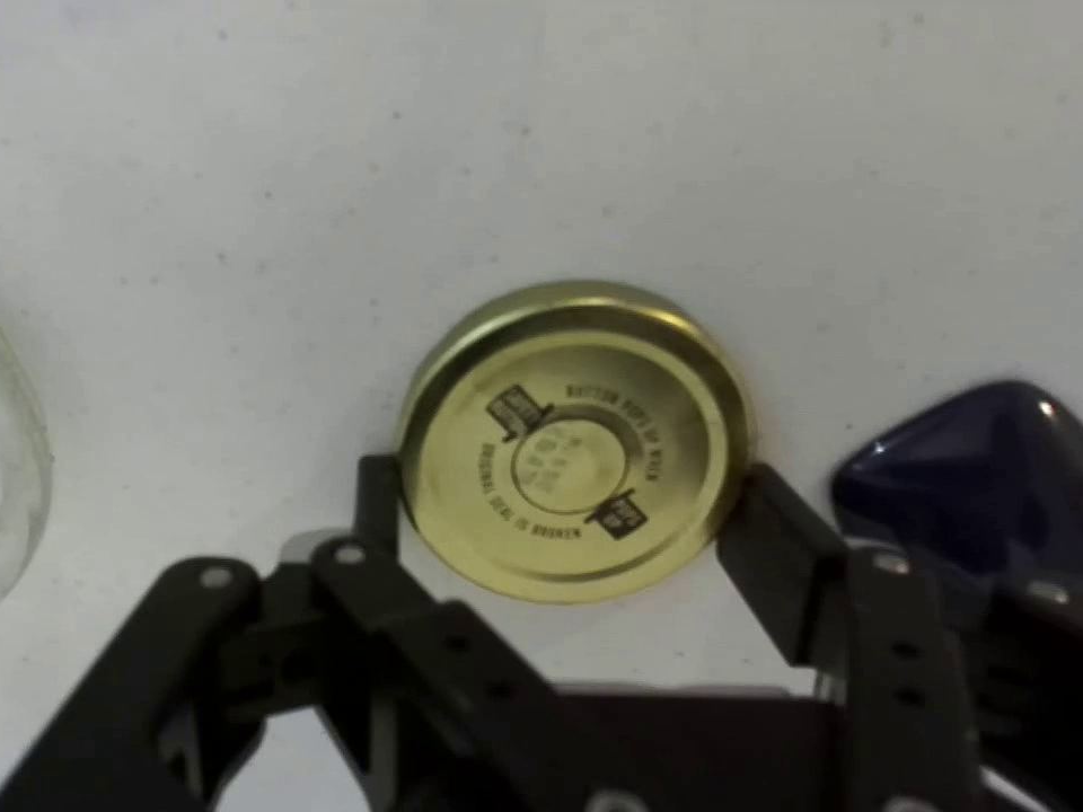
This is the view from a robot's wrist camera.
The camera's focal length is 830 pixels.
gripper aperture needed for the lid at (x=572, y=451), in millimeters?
64

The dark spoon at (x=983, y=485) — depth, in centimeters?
15

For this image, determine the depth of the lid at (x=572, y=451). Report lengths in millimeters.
153

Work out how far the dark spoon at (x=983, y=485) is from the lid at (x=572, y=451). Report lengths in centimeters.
7

